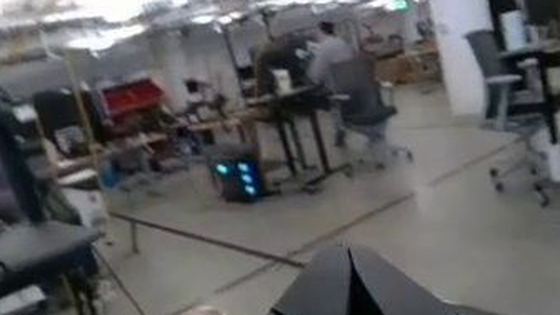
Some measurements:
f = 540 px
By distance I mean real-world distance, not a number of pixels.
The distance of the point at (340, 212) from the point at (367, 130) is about 3 ft.
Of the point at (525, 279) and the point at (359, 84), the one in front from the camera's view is the point at (525, 279).
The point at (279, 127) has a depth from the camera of 18 ft.
